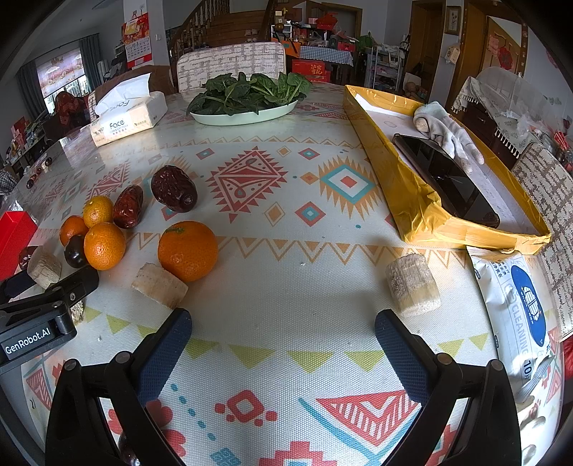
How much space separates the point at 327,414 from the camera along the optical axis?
0.08 metres

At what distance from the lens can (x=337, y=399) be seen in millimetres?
88

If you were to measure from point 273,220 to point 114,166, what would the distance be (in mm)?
254

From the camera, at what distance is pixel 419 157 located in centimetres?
19.6

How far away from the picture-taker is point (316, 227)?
15.3cm

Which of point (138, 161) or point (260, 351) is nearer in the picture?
point (260, 351)

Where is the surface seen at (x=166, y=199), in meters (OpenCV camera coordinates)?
(-0.086, -0.035, 0.144)

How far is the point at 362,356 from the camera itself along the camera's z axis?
0.10 m

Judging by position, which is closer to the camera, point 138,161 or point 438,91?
point 138,161

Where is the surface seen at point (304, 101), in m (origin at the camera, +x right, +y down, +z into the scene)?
(0.038, -0.258, 0.328)

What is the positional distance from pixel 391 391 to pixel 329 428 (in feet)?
0.12

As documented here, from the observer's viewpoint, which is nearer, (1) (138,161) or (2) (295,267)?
(2) (295,267)

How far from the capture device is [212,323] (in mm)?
112

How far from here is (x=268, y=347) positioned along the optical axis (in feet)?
0.34

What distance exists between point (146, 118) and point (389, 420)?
17.94 inches

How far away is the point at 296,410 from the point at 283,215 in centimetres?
12.7

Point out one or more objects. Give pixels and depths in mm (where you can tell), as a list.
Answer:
- phone (446, 179): 174 mm
- tissue box (127, 114): 249 mm
- yellow tray (423, 212): 116 mm
- wipes pack (515, 308)

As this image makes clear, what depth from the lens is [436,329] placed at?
0.346ft
